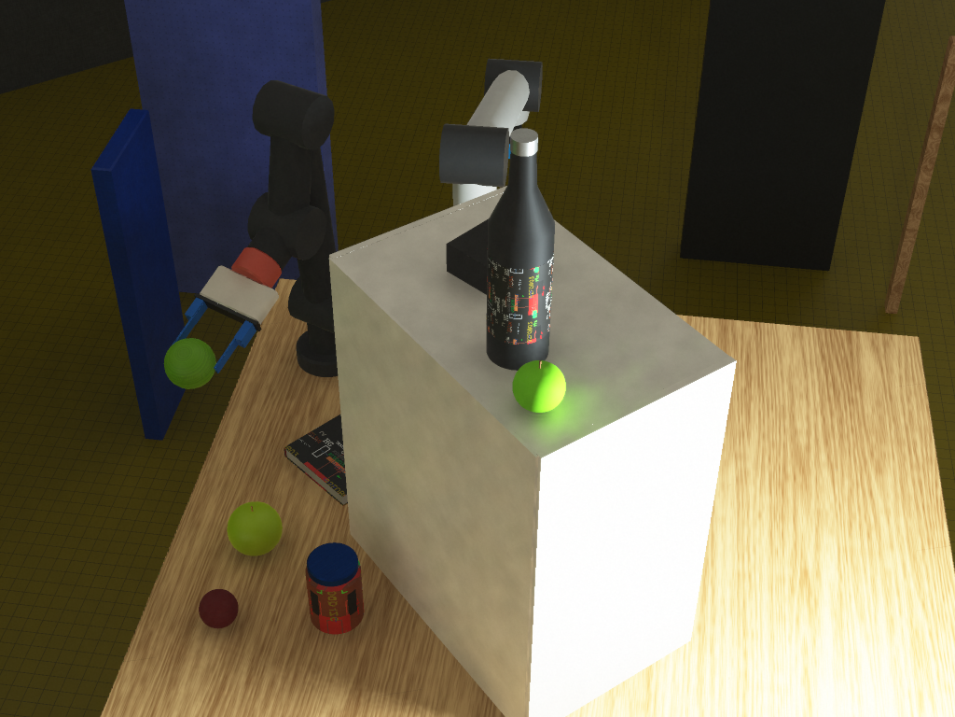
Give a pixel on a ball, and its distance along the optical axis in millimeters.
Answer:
(218, 609), 2021 millimeters

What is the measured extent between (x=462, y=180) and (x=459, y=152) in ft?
0.16

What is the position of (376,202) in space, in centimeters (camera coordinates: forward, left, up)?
(452.0, 32.4, 50.0)

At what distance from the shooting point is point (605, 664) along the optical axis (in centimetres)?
193.0

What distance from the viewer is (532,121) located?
16.080 ft

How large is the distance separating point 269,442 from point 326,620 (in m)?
0.43

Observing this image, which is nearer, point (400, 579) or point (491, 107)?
point (400, 579)

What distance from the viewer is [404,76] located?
5.14 meters

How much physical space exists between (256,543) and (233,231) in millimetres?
1997

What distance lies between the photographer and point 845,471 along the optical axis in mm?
2310

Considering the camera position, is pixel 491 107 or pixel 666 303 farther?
pixel 666 303

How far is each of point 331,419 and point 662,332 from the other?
79.5 cm

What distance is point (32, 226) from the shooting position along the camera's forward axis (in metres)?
4.41

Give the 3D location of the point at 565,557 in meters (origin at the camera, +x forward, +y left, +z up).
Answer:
(1.717, -0.107, -0.242)

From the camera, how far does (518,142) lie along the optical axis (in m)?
1.51

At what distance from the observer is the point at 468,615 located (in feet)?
6.29

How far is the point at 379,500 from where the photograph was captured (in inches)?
80.26

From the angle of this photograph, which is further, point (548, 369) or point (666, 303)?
point (666, 303)
